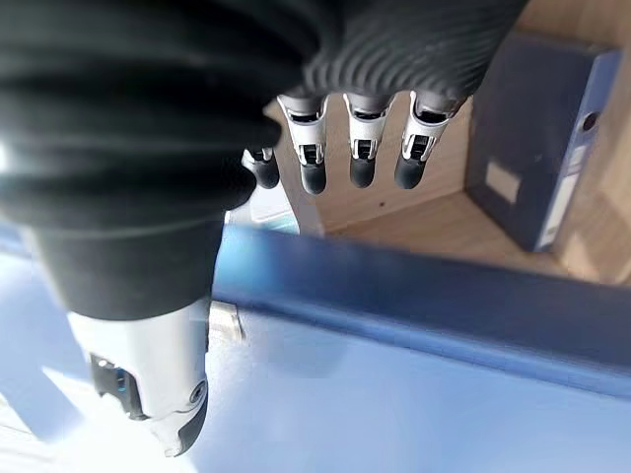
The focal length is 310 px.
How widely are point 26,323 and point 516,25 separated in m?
0.67

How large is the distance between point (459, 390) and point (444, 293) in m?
0.05

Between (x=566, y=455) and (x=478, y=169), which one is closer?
(x=566, y=455)

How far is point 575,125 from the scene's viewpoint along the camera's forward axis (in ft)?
1.28

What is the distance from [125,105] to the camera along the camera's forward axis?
0.04 meters

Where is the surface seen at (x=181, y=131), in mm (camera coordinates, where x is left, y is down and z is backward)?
(19, -19, -51)

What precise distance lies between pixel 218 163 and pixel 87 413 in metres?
0.25

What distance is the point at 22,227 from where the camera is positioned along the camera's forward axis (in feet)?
0.19

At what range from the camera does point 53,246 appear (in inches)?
2.50

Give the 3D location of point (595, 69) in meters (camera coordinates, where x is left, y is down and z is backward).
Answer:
(-0.333, -0.205, -0.347)

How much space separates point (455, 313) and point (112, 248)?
0.10 m

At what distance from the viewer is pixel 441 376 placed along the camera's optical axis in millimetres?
126

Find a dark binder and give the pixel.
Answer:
(537, 148)

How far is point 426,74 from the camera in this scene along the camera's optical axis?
0.07 metres

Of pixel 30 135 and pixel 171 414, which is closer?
pixel 30 135

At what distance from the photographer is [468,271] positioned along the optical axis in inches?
4.38

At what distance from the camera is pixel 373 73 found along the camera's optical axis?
0.229 feet

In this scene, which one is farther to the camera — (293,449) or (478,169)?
(478,169)
